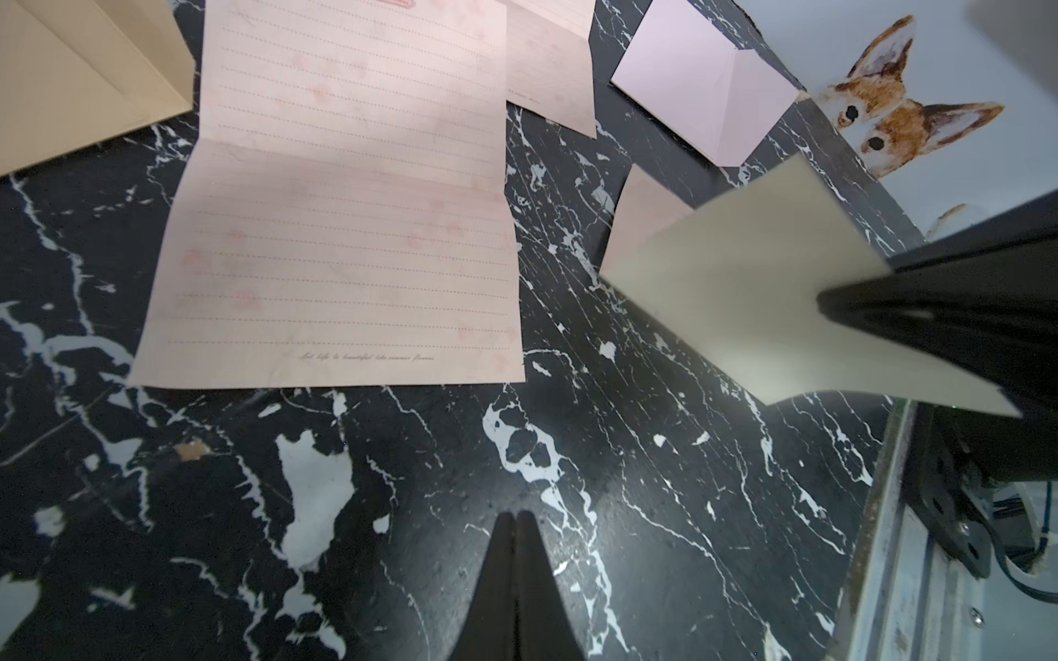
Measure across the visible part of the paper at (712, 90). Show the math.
True size ≈ 14.6 cm
Endpoints: (637, 30), (766, 133)
Size in the image = √((766 − 637)² + (133 − 30)²) = 165 px
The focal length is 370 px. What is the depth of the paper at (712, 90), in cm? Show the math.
Distance from the camera = focal length × true size ÷ size in the image = 370 × 14.6 ÷ 165 = 32.7 cm
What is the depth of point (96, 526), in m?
0.11
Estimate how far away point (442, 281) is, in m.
0.17
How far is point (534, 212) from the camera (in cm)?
21.4
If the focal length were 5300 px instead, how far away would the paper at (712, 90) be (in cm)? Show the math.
Distance from the camera = focal length × true size ÷ size in the image = 5300 × 14.6 ÷ 165 = 469.0 cm
